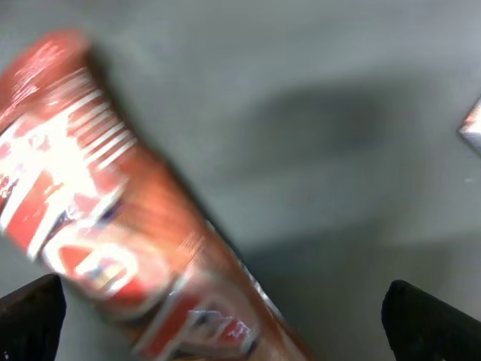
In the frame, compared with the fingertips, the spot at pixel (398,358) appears lower.
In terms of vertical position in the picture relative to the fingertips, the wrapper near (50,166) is further up.
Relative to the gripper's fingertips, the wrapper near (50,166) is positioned 44 mm to the left, 38 mm up and 7 mm forward.
